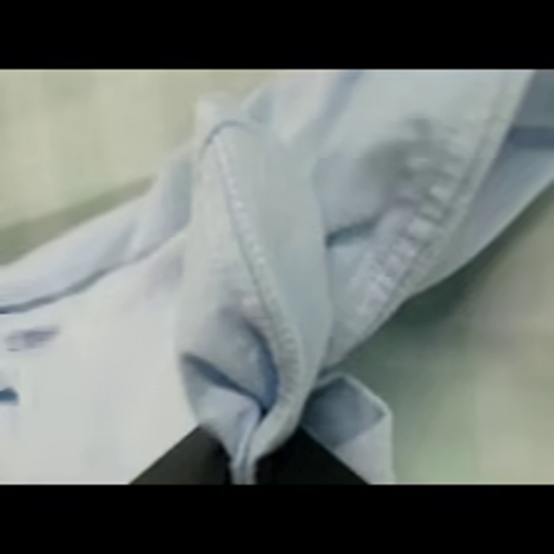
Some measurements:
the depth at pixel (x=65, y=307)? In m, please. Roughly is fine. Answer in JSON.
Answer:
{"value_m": 0.25}
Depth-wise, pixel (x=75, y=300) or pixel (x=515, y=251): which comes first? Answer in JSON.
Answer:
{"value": "pixel (x=515, y=251)"}
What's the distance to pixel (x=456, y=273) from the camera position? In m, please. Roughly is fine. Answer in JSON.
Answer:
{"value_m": 0.16}
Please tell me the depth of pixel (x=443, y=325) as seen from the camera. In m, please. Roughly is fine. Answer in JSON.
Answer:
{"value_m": 0.17}
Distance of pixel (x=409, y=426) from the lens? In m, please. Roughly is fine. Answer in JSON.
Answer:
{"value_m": 0.18}
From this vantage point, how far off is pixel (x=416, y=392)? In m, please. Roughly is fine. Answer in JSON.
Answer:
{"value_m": 0.18}
